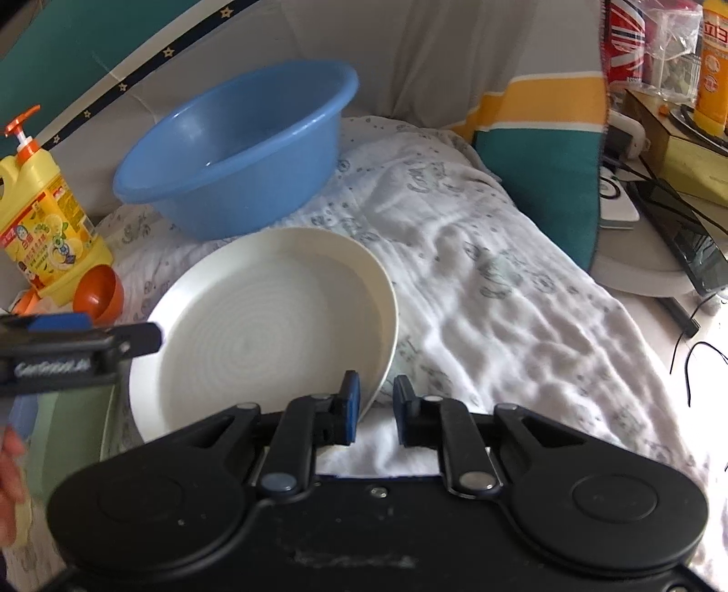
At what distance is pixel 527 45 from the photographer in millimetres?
256

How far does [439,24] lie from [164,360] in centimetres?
45.9

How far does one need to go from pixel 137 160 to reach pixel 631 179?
57.7cm

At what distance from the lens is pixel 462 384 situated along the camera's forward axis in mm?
164

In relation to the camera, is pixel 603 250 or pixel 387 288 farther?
pixel 603 250

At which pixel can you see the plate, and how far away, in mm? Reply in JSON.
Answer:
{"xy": [272, 328], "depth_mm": 187}

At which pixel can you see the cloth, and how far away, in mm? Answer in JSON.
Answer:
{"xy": [523, 296], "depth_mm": 196}

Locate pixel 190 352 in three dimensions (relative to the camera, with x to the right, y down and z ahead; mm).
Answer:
(-114, 31, 183)

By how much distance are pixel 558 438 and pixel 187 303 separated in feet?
0.72

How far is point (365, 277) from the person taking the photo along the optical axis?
0.19 metres

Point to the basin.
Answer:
[232, 150]

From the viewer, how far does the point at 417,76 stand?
37.3cm

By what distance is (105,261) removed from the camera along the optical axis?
0.34 meters

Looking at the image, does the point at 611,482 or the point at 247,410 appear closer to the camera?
the point at 611,482

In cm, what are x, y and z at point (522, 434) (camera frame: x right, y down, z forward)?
(3.5, 3.2, 7.1)

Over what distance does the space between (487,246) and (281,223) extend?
177 mm

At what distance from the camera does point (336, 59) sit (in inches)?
13.88

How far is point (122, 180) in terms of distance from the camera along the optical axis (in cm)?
24.8

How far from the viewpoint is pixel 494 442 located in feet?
0.27

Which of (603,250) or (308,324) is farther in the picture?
(603,250)
